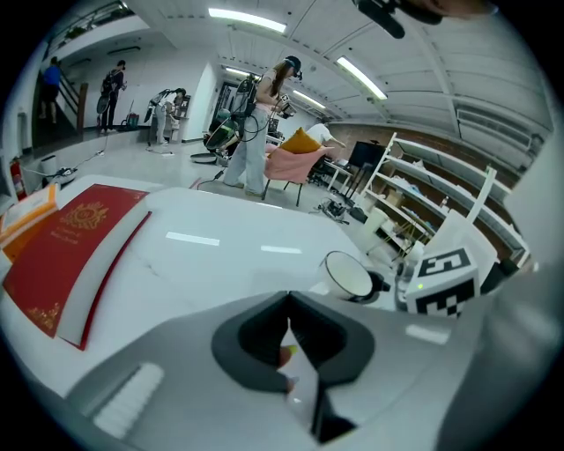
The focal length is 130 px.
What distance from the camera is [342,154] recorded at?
13.625ft

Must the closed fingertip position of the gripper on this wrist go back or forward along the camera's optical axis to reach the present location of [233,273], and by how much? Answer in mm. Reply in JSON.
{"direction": "forward", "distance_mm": 91}

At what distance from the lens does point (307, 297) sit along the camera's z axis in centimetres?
8.7

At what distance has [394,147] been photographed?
2.447 m

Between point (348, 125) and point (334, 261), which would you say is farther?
point (348, 125)

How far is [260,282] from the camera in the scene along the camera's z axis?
0.683 feet

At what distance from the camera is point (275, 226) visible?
0.358 metres

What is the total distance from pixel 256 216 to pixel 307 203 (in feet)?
5.667

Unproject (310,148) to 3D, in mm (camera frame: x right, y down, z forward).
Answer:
(262, -821, 1323)

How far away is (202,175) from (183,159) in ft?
2.429

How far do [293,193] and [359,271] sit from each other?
2078 millimetres

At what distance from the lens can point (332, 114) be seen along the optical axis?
425.5cm

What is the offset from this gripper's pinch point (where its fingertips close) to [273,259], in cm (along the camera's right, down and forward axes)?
(-3.4, 1.9, 15.2)

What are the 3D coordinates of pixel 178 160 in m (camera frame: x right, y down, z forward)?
(-1.648, -0.962, 1.585)

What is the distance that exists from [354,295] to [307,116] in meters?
6.319

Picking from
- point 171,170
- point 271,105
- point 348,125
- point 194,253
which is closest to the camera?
point 194,253

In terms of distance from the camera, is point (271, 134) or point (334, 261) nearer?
point (334, 261)

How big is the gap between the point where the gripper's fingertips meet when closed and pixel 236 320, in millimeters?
58

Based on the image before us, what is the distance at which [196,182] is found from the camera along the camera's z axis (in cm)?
125.6

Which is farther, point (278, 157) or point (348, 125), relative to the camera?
point (348, 125)

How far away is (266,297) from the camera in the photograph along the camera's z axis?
0.092 meters

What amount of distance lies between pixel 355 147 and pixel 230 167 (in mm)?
3458

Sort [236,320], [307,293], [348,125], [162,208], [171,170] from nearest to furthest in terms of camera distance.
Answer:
1. [236,320]
2. [307,293]
3. [162,208]
4. [171,170]
5. [348,125]

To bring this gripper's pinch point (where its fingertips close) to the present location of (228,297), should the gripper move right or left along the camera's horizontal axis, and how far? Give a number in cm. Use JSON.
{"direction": "left", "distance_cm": 9.1}

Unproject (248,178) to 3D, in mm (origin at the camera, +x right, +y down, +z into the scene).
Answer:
(-421, -498, 1384)

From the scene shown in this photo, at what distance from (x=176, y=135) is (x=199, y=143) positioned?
891 mm

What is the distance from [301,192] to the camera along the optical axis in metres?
2.436
